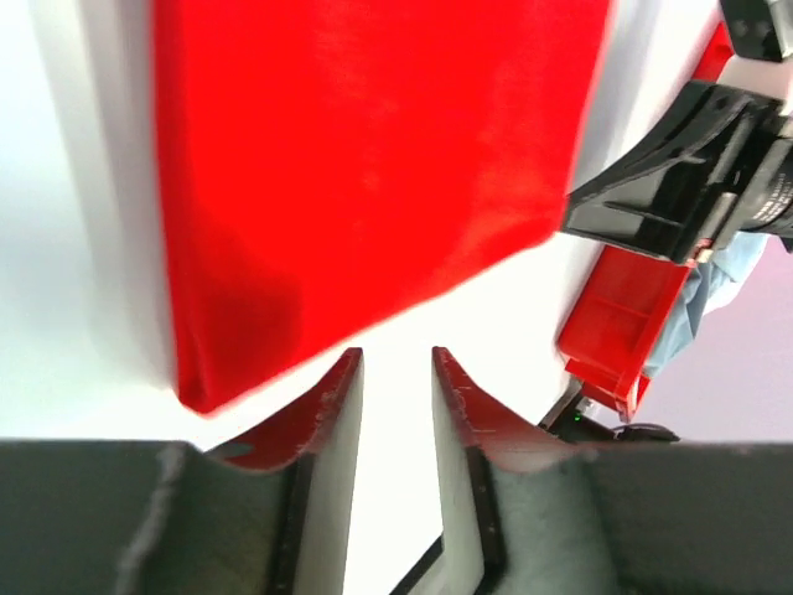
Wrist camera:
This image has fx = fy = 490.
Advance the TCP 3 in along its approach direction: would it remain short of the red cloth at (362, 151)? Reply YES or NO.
NO
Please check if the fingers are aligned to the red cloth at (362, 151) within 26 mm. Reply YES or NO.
NO
